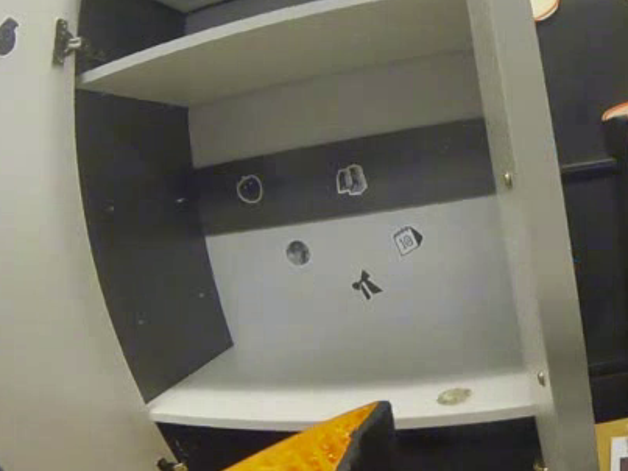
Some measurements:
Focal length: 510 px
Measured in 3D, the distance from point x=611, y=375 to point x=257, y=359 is 68.3 cm.
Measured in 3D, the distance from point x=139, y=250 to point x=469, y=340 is 46.2 cm.
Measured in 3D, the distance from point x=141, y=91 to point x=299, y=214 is 28.9 cm.
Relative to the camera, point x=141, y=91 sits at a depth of 60.0 cm.
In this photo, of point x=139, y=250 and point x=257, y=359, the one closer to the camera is point x=139, y=250.
